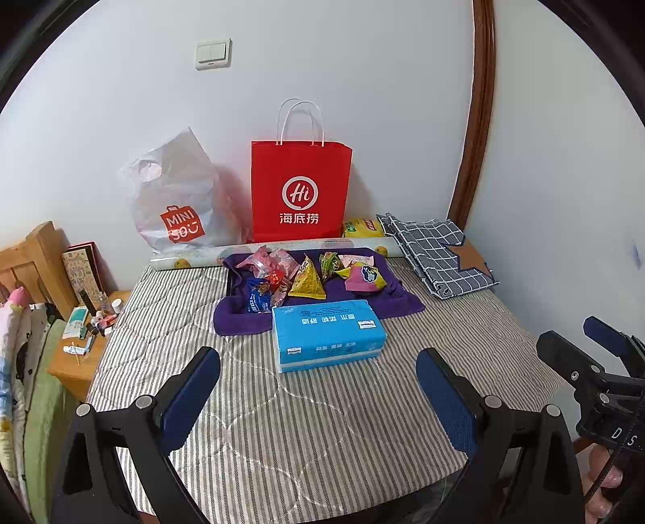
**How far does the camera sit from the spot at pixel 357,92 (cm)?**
Close to 51.1 centimeters.

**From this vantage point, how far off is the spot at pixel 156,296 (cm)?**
44.7 centimeters from the camera.

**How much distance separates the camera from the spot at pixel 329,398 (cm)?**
30.9 centimeters, roughly.

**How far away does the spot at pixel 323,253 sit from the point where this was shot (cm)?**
The spot at pixel 323,253 sits about 58.5 centimeters away.

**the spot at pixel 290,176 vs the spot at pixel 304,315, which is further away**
I think the spot at pixel 290,176.

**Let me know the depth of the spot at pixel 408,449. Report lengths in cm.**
Looks like 24.6 centimeters.

